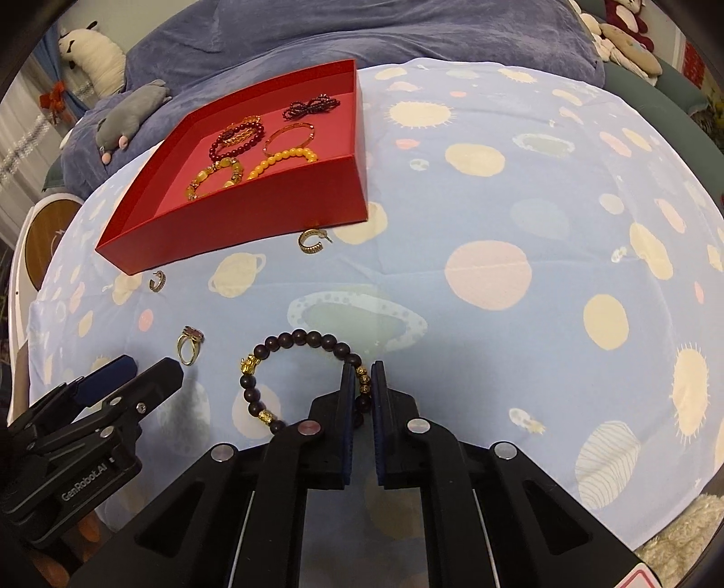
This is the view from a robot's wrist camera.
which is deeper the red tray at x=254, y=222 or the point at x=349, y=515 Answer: red tray at x=254, y=222
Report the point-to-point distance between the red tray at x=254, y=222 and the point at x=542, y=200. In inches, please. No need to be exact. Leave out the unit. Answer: 8
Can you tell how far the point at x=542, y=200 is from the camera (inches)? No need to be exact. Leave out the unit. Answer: 6
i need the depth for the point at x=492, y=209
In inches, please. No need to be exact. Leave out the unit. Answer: 6
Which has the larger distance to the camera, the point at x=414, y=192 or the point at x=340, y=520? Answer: point at x=414, y=192
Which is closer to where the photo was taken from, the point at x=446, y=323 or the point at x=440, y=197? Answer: point at x=446, y=323
